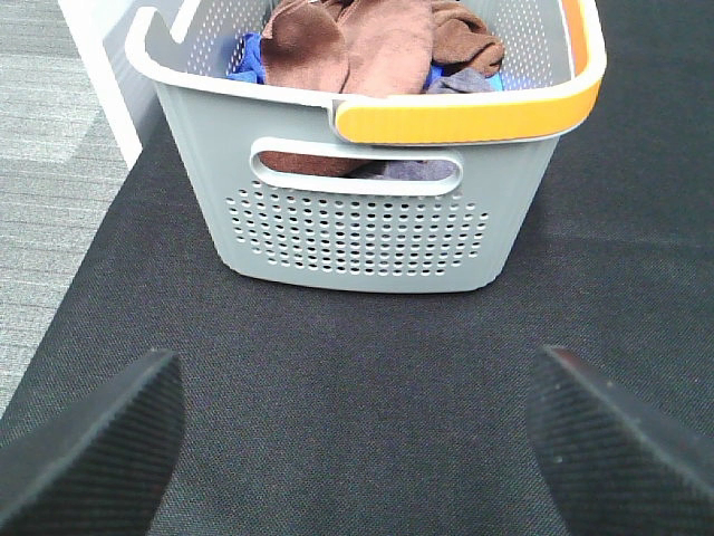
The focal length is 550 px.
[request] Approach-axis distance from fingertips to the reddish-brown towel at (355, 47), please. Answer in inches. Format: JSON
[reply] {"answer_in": 16.7}
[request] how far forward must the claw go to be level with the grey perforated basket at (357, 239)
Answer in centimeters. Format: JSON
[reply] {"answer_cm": 24.5}
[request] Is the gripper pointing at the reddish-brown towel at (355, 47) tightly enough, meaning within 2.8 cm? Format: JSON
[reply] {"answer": false}
